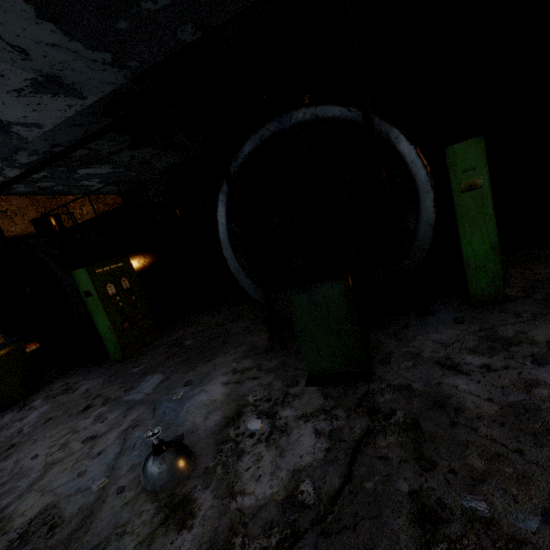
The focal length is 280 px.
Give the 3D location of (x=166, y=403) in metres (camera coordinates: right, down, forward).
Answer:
(-1.71, 2.02, 4.32)

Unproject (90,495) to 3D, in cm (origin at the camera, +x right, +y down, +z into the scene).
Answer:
(-199, 238, 297)

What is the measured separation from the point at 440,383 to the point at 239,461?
230 centimetres

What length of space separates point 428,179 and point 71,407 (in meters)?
7.29

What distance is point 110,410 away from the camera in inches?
183

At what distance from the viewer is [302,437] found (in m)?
2.86

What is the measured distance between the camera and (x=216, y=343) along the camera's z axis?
6105mm

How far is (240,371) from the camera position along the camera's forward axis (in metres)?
4.58

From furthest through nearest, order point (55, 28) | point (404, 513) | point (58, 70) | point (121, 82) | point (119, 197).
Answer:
point (119, 197)
point (121, 82)
point (58, 70)
point (55, 28)
point (404, 513)

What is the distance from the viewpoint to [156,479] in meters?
2.75

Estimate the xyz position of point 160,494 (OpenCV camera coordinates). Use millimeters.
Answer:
(-1133, 2169, 2717)

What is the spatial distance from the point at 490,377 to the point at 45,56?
31.7 ft

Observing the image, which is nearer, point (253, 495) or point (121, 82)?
point (253, 495)

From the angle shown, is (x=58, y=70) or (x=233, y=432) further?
(x=58, y=70)

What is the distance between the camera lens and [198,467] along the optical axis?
9.53 feet

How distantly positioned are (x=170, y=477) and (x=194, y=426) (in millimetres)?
815

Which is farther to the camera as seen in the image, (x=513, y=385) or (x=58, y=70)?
(x=58, y=70)

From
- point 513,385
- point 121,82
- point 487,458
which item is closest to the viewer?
point 487,458

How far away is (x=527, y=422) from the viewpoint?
2307 millimetres

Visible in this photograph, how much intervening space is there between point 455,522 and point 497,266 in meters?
3.53

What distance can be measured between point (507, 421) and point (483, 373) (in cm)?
68

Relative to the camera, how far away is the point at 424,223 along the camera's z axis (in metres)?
4.14

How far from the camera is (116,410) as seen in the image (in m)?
4.58
